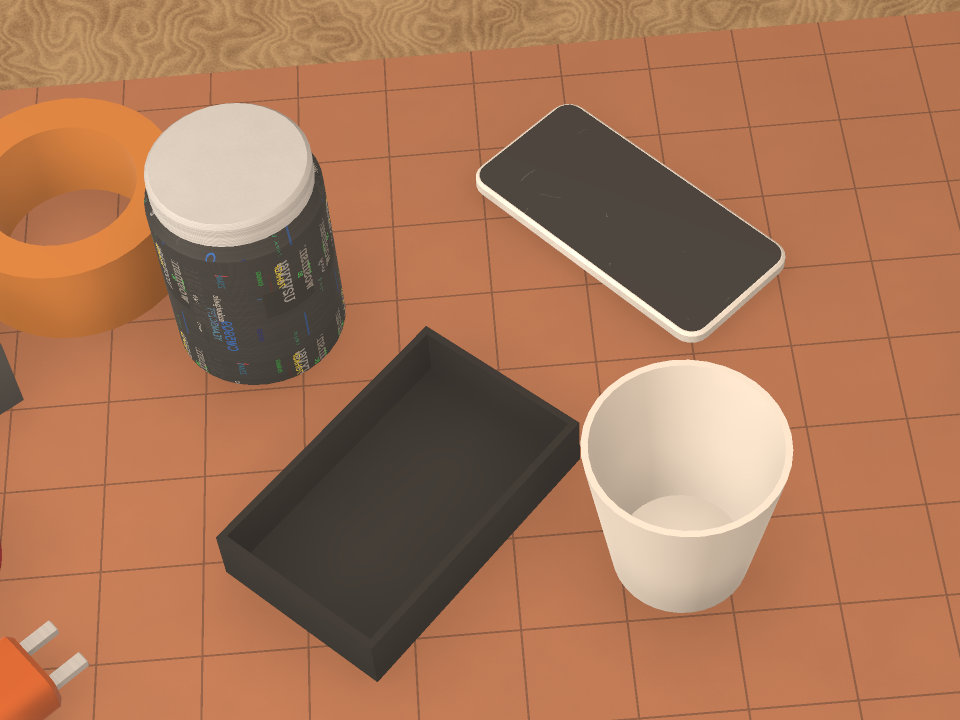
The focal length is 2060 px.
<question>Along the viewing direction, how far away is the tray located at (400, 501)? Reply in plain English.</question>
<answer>The camera is 0.950 metres from the tray located at (400, 501).</answer>
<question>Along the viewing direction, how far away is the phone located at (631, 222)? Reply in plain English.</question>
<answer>The camera is 1.032 metres from the phone located at (631, 222).</answer>
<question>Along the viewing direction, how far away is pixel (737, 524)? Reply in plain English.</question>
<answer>The camera is 0.835 metres from pixel (737, 524).</answer>
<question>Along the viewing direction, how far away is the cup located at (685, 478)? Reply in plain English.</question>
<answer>The camera is 0.934 metres from the cup located at (685, 478).</answer>
